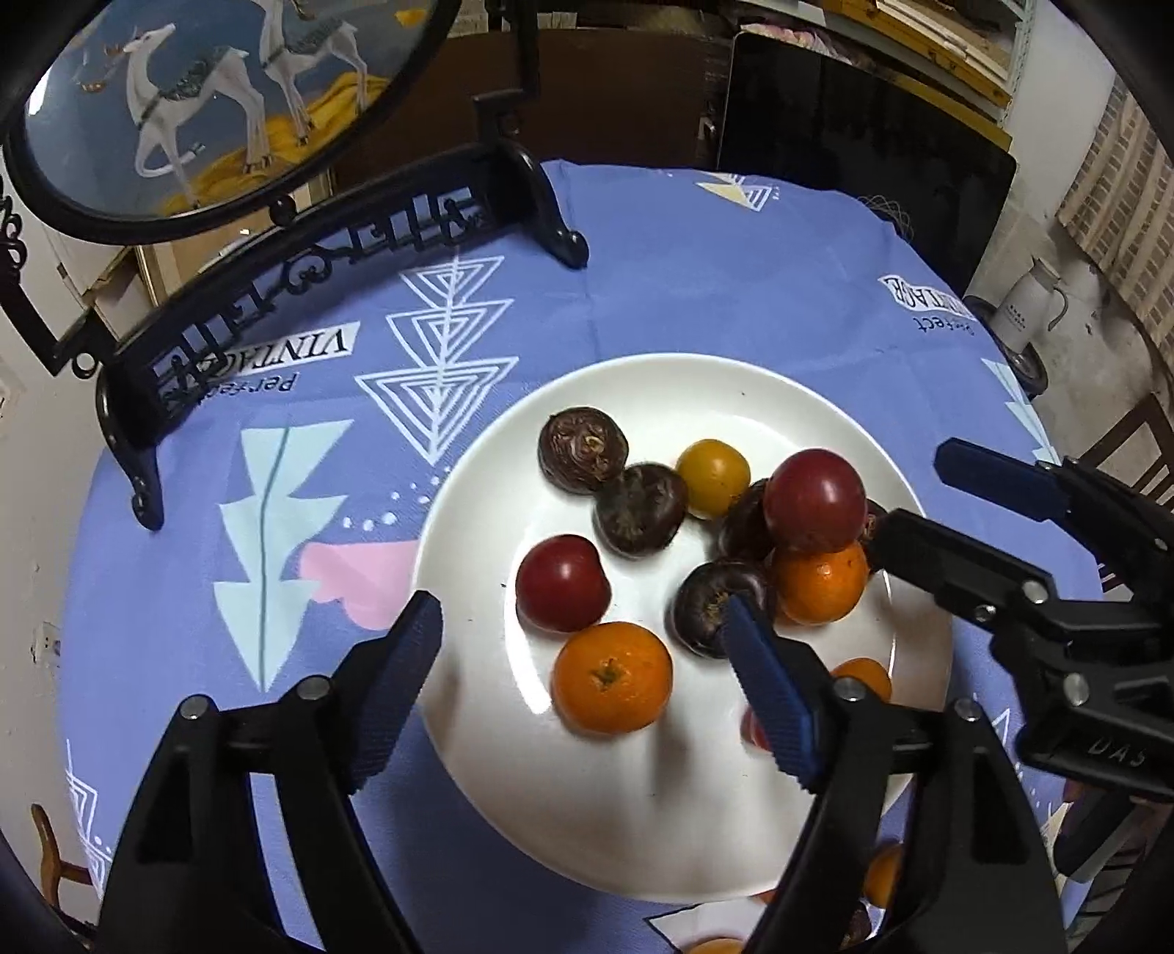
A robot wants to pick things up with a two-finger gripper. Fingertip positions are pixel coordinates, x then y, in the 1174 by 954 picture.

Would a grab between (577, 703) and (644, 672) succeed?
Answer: No

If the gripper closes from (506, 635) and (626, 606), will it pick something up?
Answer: Yes

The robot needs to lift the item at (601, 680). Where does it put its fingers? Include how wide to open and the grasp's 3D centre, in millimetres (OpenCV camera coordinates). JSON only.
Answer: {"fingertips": [[534, 692], [659, 628]], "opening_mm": 58, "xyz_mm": [7, 72, 173]}

